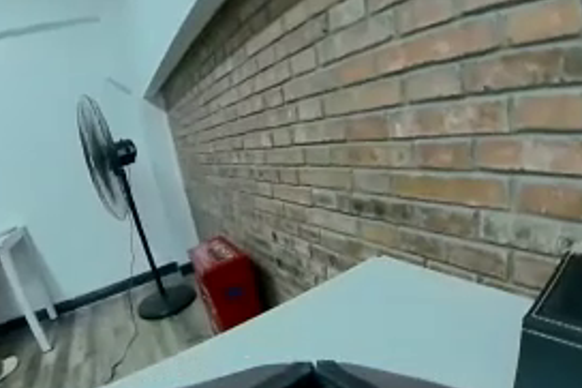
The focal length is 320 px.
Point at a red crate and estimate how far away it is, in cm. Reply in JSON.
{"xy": [225, 279], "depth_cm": 139.6}
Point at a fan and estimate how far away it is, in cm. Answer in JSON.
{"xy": [108, 157], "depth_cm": 190.2}
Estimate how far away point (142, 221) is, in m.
2.622
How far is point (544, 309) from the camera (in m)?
0.202
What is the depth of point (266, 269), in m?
1.504
